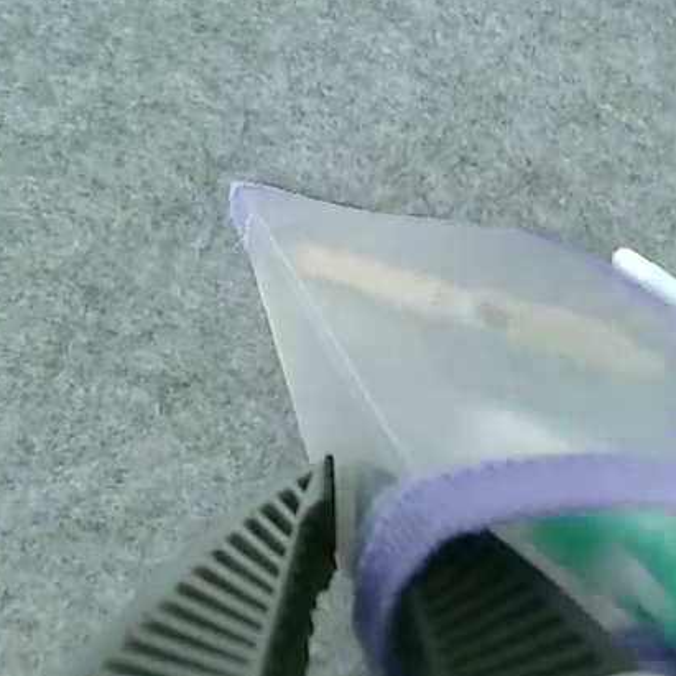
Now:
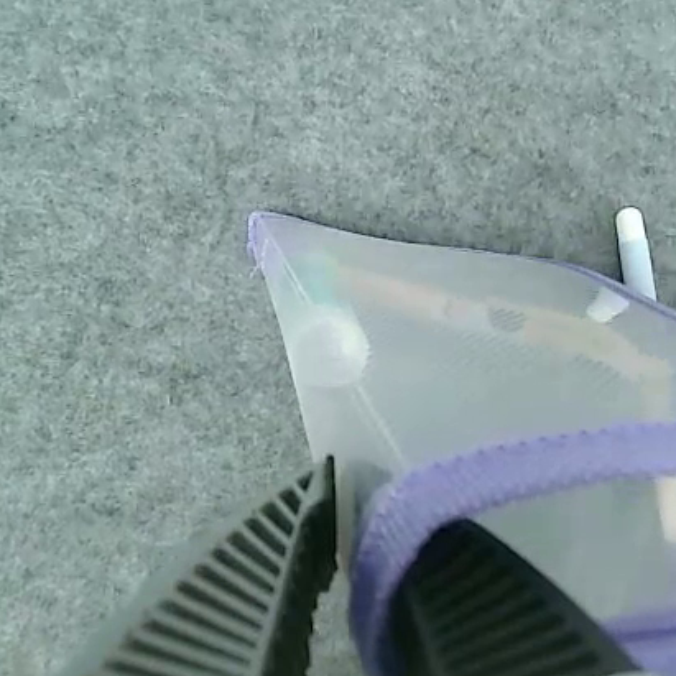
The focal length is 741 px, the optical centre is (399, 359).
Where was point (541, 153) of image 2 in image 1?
[529, 162]
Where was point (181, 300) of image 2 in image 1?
[170, 307]
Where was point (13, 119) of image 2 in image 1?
[0, 126]
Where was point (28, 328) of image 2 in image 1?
[11, 336]
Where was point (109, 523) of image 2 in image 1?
[95, 540]
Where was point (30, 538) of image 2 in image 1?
[9, 557]
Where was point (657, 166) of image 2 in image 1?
[642, 175]
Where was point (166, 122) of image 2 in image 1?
[155, 129]
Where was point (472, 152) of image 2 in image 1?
[461, 160]
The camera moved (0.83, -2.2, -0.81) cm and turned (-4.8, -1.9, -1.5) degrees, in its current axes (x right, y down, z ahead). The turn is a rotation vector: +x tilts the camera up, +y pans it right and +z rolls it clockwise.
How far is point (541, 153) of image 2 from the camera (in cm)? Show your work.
Match in image 1: (529, 162)
Lens distortion: small
Corrected for the turn = (529, 162) rotated by (4.8, 1.9, 1.5) degrees = (564, 96)
Shift in y = 96 - 153 = -57 px
Pixels from centre = 96 - 359 = -263 px
Depth = (focal length * move down - pixels from centre * move ahead) / shift = (741 * (-2.2) - (-263) * (-0.81)) / (-57) = (-1630.2 - 213.03) / (-57) = -1843.23 / (-57) = 32.3 cm
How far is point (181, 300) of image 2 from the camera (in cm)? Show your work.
Match in image 1: (170, 307)
Lens distortion: small
Corrected for the turn = (170, 307) rotated by (4.8, 1.9, 1.5) degrees = (197, 239)
Shift in y = 239 - 300 = -61 px
Pixels from centre = 239 - 359 = -120 px
Depth = (focal length * move down - pixels from centre * move ahead) / shift = (741 * (-2.2) - (-120) * (-0.81)) / (-61) = (-1630.2 - 97.2) / (-61) = -1727.4 / (-61) = 28.3 cm
